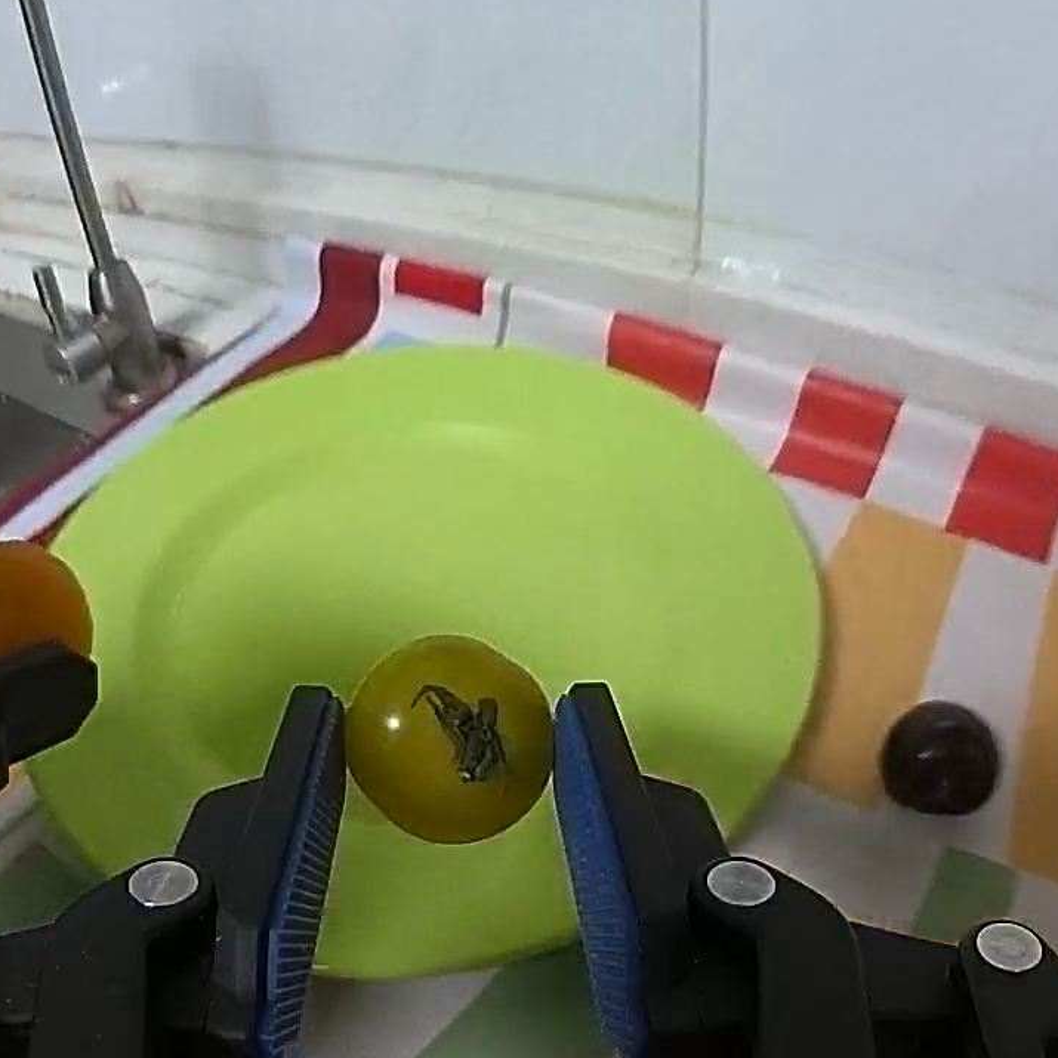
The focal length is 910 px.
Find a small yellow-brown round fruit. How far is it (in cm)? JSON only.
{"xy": [447, 733], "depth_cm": 11.3}
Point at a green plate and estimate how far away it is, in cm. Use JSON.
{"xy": [521, 499], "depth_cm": 27.9}
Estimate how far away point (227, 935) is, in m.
0.072
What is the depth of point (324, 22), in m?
0.335
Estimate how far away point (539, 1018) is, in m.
0.163
